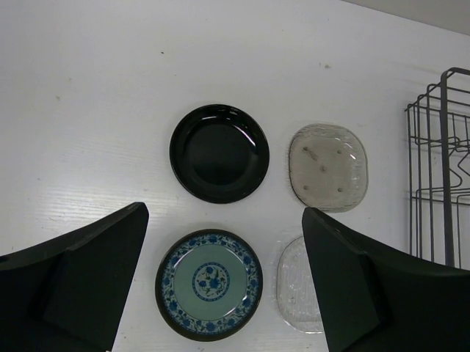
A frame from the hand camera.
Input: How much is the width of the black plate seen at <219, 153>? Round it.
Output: 15 centimeters
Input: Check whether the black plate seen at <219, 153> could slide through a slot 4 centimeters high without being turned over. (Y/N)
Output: Y
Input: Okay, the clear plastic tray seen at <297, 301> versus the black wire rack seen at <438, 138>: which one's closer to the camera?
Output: the clear plastic tray
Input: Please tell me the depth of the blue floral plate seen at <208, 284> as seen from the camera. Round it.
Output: 41 centimeters
